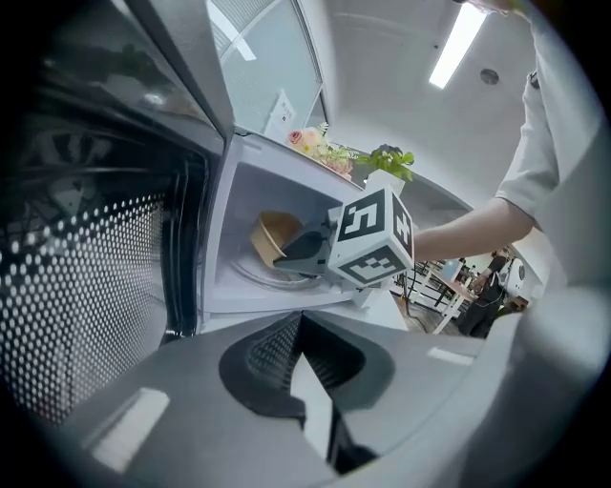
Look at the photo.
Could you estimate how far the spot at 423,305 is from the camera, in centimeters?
217.2
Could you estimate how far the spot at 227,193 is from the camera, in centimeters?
13.4
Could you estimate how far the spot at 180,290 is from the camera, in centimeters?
9.3
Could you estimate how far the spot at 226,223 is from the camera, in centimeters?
37.4
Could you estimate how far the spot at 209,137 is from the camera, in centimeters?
6.2
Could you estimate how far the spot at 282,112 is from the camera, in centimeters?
90.1
